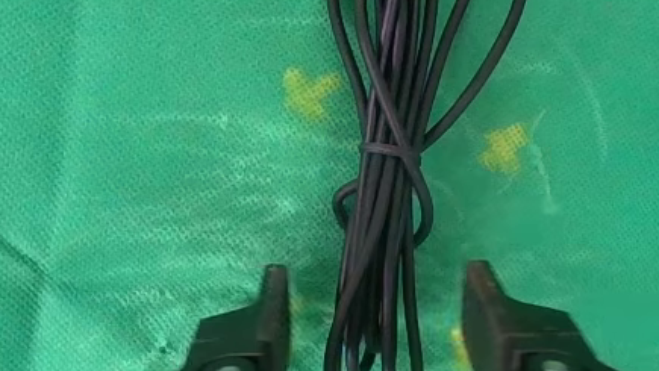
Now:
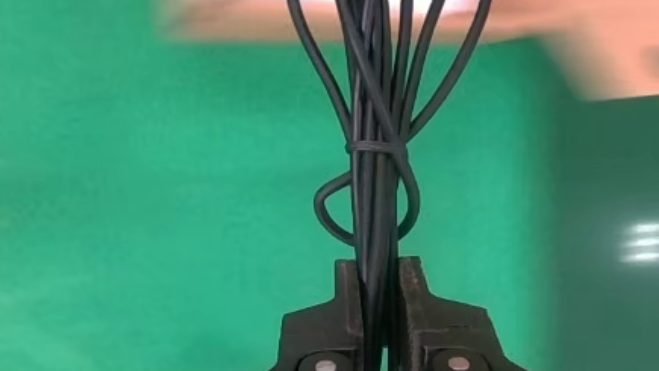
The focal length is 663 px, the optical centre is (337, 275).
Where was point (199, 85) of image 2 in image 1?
out of view
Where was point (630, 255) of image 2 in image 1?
out of view
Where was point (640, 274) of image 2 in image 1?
out of view
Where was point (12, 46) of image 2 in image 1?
out of view
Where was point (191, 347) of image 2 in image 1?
out of view
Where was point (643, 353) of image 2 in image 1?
out of view
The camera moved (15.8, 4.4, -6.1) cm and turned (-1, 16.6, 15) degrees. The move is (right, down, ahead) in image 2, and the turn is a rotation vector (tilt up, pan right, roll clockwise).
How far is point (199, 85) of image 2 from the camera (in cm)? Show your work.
In image 1: out of view, so can't triangulate
Depth ≈ 30.8 cm
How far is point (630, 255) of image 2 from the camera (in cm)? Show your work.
In image 1: out of view, so can't triangulate
Depth ≈ 42.1 cm
